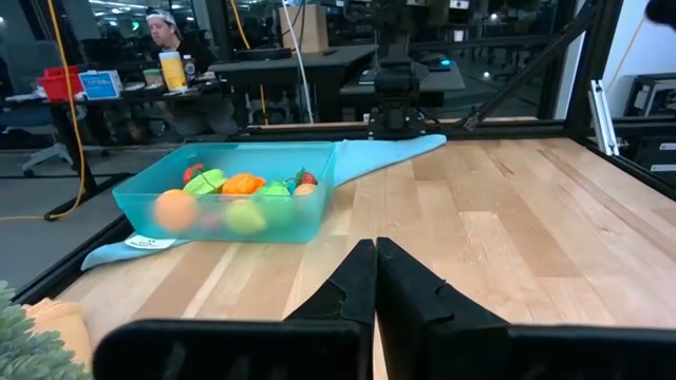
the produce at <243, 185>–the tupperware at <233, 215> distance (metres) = 0.079
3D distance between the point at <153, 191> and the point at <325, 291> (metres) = 0.481
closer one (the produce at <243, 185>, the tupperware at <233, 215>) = tupperware
